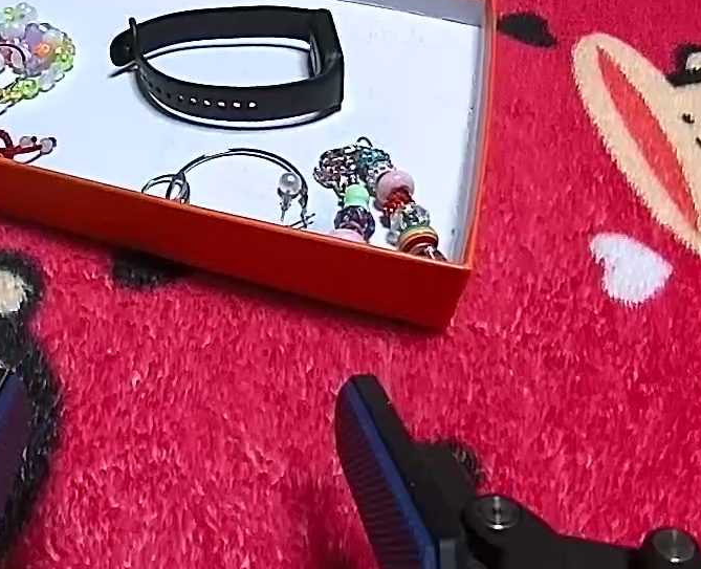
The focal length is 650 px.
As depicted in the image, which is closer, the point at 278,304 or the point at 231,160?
the point at 278,304

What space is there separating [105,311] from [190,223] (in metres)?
0.038

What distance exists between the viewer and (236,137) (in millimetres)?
236

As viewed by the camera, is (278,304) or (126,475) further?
(278,304)

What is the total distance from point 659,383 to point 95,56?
0.264 meters

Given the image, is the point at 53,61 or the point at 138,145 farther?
the point at 53,61

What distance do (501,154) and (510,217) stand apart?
34mm

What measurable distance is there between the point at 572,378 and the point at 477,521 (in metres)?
0.111

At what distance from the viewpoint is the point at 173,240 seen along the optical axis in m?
0.187

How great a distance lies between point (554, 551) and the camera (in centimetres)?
7.9

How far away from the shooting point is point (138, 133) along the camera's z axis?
23.3cm

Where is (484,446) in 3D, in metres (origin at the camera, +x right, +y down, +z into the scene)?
(0.038, 0.044, 0.170)

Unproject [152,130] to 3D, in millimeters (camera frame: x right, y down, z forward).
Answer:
(-75, -59, 234)

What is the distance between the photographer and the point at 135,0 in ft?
0.976

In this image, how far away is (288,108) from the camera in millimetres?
234

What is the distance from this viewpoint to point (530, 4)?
0.321 meters

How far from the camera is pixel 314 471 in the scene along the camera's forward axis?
6.26 inches
